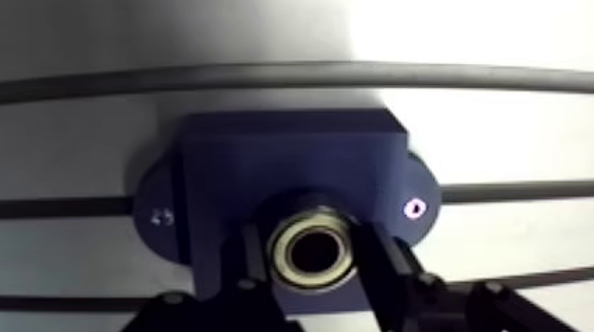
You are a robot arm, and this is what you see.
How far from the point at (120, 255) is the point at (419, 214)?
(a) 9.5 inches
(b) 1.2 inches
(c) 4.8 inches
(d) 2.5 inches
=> c
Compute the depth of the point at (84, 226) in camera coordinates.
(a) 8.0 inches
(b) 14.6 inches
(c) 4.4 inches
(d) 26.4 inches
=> a
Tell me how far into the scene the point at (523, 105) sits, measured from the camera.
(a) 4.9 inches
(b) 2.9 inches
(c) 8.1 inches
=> c
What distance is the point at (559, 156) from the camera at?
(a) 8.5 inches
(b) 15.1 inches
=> a
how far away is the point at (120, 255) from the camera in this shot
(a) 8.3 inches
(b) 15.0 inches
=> a
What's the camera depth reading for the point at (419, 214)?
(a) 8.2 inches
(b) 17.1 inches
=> a
